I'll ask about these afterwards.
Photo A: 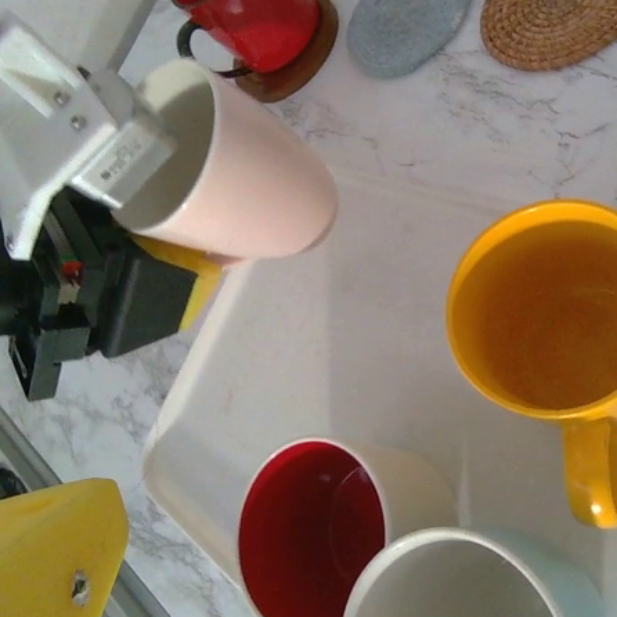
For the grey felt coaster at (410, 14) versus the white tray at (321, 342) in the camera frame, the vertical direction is up.
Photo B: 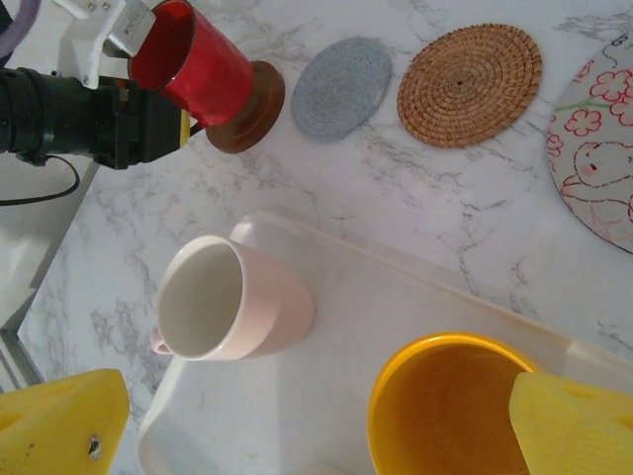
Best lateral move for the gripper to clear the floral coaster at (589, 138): left.
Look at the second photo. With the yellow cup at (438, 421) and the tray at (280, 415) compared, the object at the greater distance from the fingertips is the tray.
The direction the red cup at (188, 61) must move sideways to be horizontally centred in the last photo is right.
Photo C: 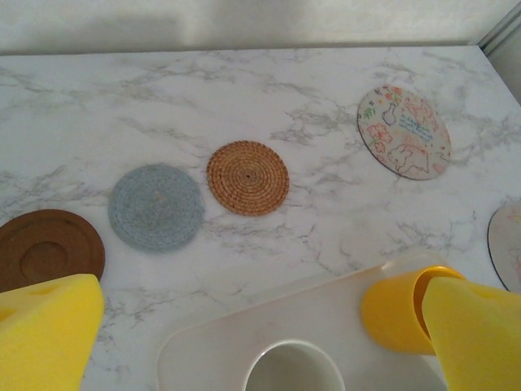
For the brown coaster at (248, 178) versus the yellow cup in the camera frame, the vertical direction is up.
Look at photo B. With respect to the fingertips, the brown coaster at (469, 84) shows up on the right side of the frame.
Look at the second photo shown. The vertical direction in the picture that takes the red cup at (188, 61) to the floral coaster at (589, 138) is down.
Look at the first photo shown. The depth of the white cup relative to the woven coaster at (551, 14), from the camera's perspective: closer.
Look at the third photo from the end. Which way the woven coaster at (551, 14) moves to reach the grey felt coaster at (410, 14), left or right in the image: left.
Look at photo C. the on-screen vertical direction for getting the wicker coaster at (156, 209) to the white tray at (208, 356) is down
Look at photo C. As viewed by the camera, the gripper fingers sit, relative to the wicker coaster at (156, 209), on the right.
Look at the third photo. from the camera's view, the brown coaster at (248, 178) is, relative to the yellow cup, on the left.
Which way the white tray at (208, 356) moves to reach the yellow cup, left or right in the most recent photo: right.
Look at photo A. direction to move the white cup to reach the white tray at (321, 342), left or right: left
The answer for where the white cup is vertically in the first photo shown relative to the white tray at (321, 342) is down.
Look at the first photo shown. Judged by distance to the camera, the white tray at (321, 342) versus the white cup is farther.
